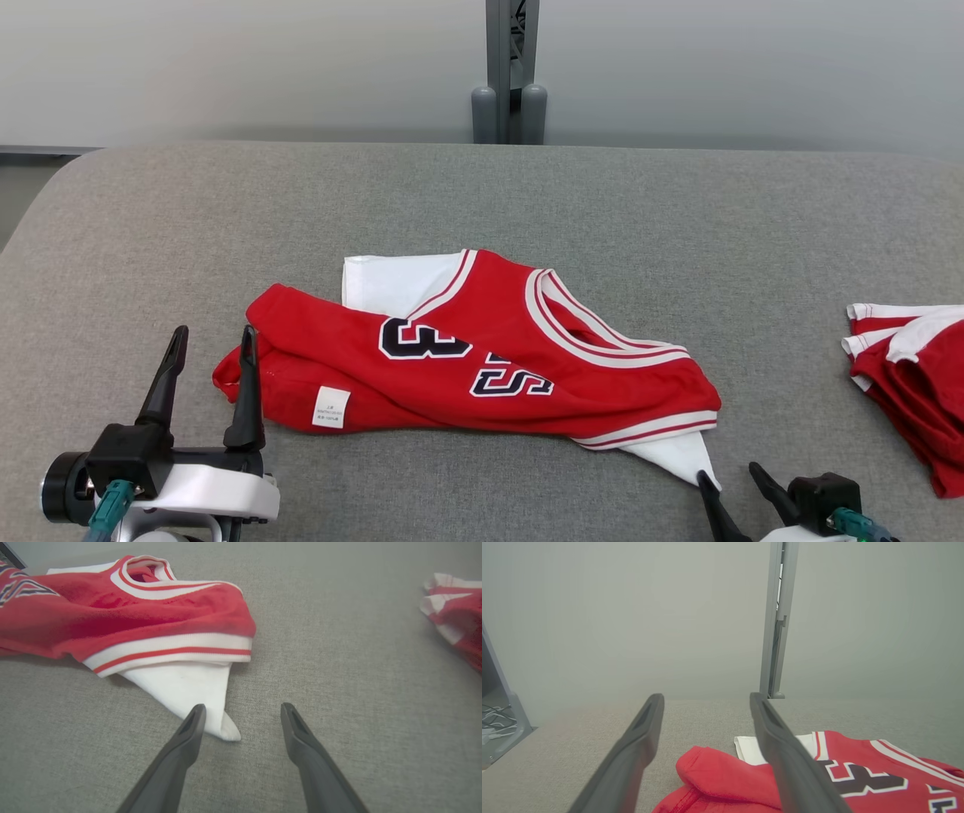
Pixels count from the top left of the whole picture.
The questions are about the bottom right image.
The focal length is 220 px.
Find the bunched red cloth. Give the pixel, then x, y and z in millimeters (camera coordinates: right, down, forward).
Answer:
(728, 780), at (5, 97, 199)

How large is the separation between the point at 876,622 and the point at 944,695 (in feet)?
1.32

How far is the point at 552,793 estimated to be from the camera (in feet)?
0.78

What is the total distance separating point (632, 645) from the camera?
27.72 inches

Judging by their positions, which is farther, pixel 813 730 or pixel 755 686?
pixel 755 686

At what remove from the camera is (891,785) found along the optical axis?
0.583 feet

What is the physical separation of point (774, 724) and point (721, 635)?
62.4 centimetres

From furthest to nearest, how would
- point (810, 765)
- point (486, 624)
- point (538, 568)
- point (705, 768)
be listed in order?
1. point (486, 624)
2. point (538, 568)
3. point (705, 768)
4. point (810, 765)

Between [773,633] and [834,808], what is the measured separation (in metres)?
0.67

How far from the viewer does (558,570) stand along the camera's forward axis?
61.4 cm

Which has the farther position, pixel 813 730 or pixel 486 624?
pixel 486 624

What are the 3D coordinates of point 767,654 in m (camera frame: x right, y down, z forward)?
(0.144, -0.075, 0.719)

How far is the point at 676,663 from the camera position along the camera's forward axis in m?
0.73

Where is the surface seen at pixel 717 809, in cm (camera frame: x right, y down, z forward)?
(-0.5, 11.6, 18.4)

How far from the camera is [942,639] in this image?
694 millimetres

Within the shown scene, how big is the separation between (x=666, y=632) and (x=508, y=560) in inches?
20.86

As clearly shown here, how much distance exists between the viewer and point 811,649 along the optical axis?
0.71 m

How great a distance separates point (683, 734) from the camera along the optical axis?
34.1 centimetres
